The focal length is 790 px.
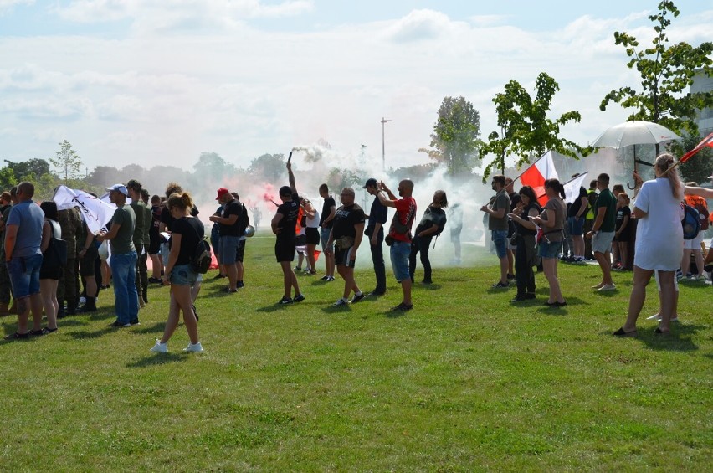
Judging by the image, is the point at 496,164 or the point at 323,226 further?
the point at 496,164

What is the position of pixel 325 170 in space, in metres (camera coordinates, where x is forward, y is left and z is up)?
(53.72, 2.13, 4.48)

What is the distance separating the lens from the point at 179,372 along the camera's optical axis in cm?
786

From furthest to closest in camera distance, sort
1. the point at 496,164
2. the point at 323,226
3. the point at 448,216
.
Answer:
the point at 496,164
the point at 448,216
the point at 323,226

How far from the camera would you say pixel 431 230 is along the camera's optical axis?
14.2 metres

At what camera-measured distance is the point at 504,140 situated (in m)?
26.1

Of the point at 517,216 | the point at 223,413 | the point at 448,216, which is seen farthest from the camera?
the point at 448,216

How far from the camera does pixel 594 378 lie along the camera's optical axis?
23.0ft

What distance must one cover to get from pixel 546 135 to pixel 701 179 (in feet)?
103

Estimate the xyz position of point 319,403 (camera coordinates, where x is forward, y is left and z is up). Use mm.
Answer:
(6496, 305, -1373)

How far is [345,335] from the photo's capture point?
32.0 feet

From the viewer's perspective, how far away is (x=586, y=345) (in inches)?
334

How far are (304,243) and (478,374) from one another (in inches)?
414

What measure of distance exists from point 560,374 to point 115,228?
6412 millimetres

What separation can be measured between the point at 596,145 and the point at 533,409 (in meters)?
11.0

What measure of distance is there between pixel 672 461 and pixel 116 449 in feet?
12.0

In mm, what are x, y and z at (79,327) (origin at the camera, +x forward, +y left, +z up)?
(10977, 3834, -1264)

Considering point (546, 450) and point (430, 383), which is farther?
point (430, 383)

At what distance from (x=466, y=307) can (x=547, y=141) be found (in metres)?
15.7

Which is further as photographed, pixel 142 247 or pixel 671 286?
pixel 142 247

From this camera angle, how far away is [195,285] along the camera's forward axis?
9.96 meters

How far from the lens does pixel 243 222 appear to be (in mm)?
14680

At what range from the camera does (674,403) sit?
241 inches
